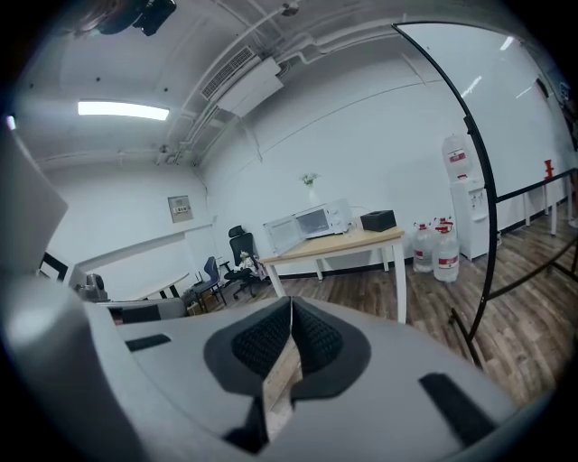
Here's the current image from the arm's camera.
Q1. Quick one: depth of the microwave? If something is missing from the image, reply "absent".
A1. Around 1.19 meters

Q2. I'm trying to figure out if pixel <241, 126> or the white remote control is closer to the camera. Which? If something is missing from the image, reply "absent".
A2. absent

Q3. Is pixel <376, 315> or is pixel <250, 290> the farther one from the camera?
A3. Pixel <250, 290>

